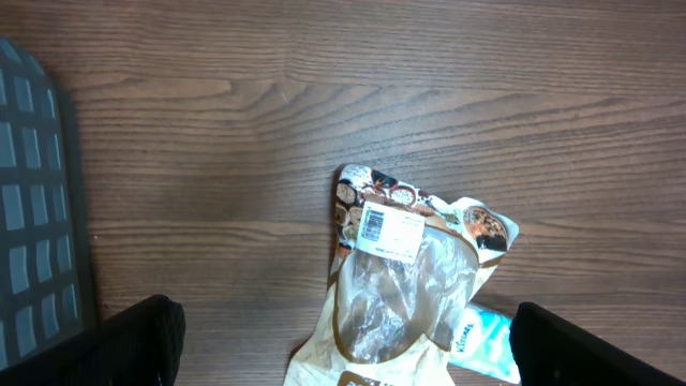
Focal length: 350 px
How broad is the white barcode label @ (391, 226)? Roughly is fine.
Approximately 0.05m.
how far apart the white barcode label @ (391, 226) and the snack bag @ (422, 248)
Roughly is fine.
Approximately 0.03m.
